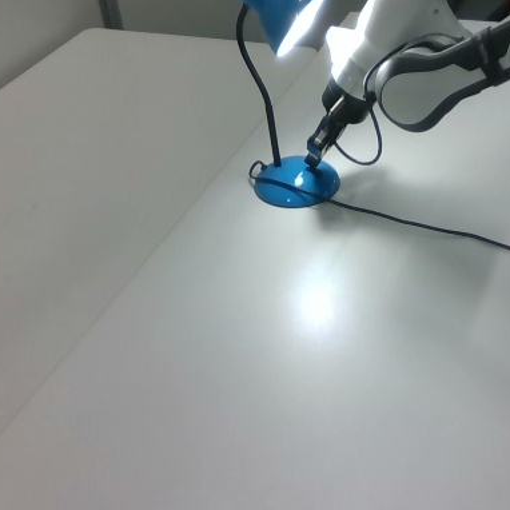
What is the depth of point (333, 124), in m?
1.20
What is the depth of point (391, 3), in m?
1.04
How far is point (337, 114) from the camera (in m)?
1.18
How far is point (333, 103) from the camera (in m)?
1.18
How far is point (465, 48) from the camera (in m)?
0.95
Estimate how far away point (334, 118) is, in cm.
118.9
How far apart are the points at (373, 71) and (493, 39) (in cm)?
21.5
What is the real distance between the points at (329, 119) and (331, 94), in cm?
4.0
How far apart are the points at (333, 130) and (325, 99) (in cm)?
4.6
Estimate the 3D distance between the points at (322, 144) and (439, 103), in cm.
25.1
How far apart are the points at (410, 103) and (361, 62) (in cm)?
14.0
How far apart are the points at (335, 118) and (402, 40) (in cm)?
16.7
